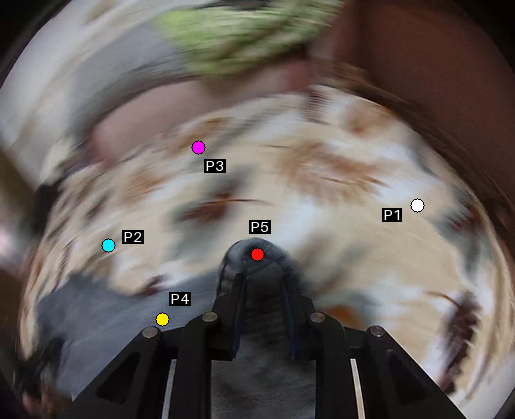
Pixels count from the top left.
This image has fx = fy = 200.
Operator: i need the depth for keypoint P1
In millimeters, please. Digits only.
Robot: 184
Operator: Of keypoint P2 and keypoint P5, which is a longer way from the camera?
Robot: keypoint P2
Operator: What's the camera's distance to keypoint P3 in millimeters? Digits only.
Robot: 377
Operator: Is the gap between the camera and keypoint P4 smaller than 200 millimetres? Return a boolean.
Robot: true
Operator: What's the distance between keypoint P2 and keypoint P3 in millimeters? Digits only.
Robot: 267
